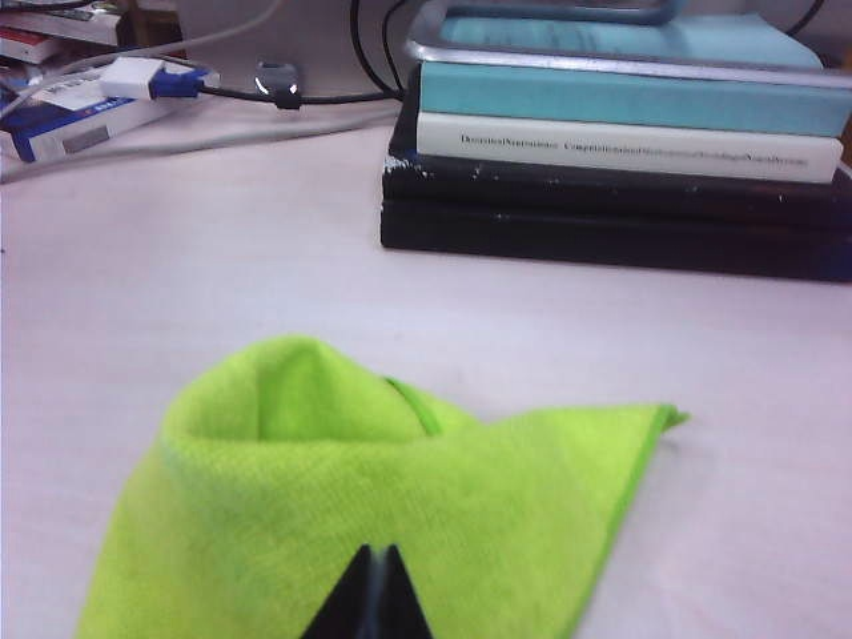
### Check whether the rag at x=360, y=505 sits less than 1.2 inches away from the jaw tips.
No

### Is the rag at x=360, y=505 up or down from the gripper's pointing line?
Down

